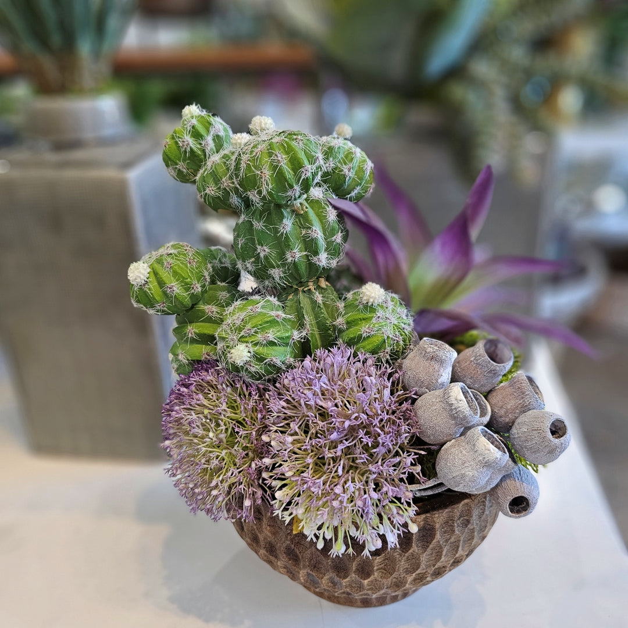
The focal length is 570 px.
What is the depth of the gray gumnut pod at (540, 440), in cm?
30.4
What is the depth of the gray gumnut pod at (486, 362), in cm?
32.2
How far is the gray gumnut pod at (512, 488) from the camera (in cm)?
30.9
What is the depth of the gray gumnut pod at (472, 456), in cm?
29.1
